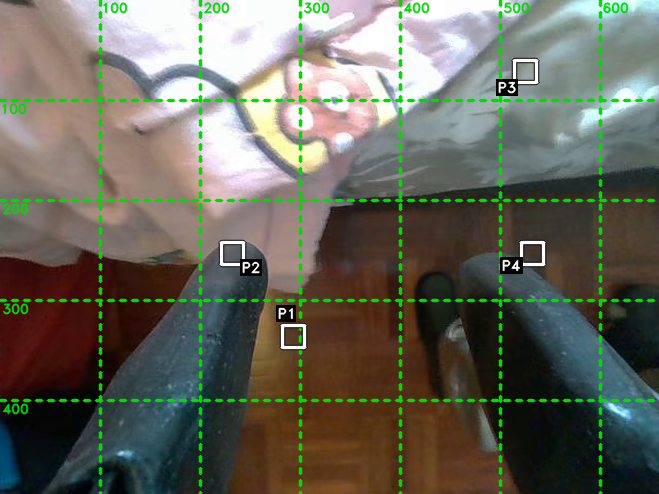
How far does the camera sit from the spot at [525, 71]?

The spot at [525, 71] lies at roughly 24.2 centimetres from the camera.

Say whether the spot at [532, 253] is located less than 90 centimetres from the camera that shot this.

Yes

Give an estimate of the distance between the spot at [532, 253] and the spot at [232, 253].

Measured point to point, the spot at [532, 253] and the spot at [232, 253] are 67.9 centimetres apart.

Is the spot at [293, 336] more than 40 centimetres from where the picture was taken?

Yes

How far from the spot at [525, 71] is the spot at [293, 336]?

Going straight from the spot at [293, 336] to the spot at [525, 71] covers 55.1 centimetres.

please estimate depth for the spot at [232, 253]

Along the camera's viewing axis, the spot at [232, 253] is 9.2 centimetres out.

